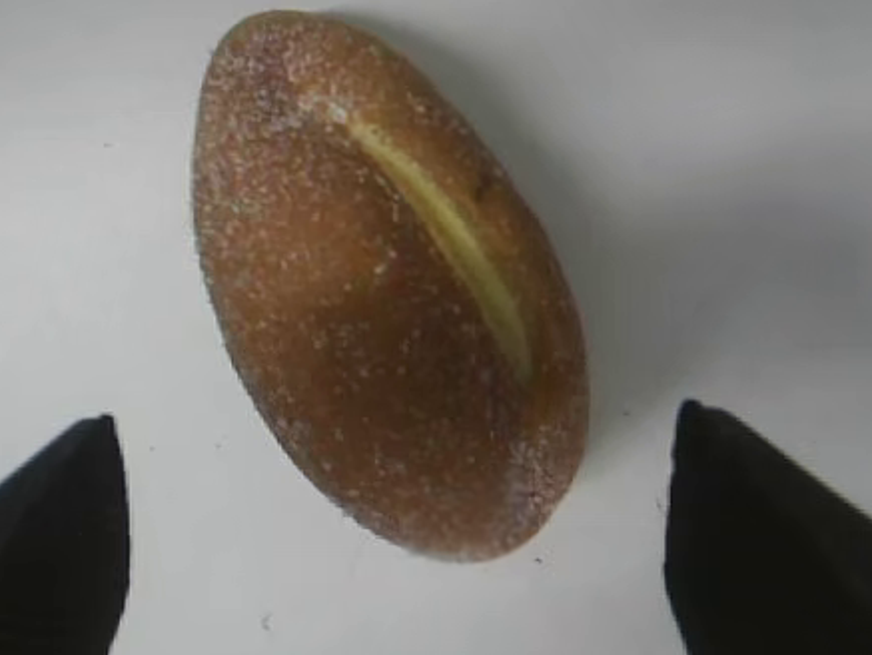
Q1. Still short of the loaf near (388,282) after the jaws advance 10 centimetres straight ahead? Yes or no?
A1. No.

